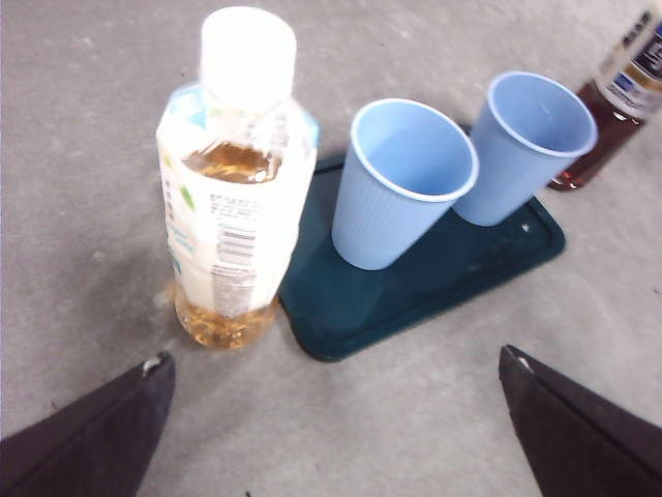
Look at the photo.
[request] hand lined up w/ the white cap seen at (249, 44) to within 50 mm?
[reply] no
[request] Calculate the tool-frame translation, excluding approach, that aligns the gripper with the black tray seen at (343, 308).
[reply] 0.3 cm right, 8.9 cm down
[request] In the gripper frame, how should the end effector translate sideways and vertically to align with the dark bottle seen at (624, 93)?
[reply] 22.3 cm right, 5.6 cm up
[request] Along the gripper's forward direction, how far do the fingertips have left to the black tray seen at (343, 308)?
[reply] 20.1 cm
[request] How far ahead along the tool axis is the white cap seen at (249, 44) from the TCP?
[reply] 6.1 cm
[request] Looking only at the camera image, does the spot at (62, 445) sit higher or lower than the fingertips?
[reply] lower
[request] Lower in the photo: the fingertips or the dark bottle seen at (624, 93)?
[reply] the fingertips
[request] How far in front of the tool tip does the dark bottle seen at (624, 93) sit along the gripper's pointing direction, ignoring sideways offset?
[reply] 28.5 cm
